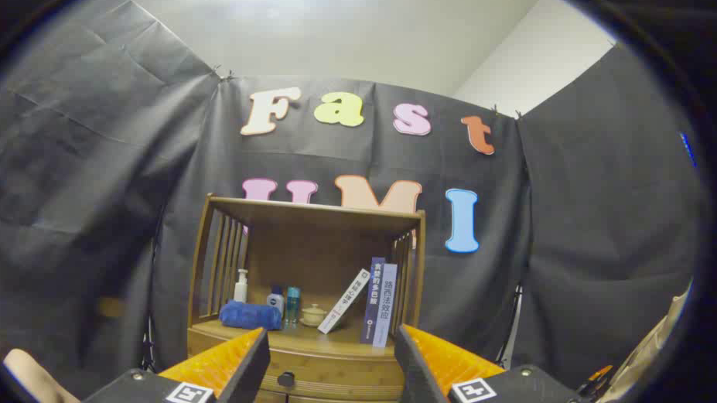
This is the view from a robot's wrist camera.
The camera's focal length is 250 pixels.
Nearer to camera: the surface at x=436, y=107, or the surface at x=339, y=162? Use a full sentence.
Weighing the surface at x=436, y=107 against the surface at x=339, y=162 for camera distance, the nearer is the surface at x=339, y=162.

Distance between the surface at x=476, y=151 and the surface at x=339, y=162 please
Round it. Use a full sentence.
Measured point to point, the surface at x=476, y=151 and the surface at x=339, y=162 are 0.75 m apart.

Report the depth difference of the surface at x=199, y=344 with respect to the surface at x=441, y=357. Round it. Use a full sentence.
From the viewpoint, the surface at x=199, y=344 is farther than the surface at x=441, y=357 by approximately 0.33 m.

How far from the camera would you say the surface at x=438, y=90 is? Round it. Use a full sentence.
The camera is separated from the surface at x=438, y=90 by 1.80 m.

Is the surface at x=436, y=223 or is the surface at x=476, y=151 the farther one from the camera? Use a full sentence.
In terms of distance to the camera, between the surface at x=436, y=223 and the surface at x=476, y=151 the larger belongs to the surface at x=476, y=151.

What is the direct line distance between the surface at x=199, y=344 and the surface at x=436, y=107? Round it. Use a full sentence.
The segment joining the surface at x=199, y=344 and the surface at x=436, y=107 has a length of 1.67 m.

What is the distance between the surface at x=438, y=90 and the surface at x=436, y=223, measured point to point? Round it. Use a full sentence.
The surface at x=438, y=90 and the surface at x=436, y=223 are 1.40 m apart.

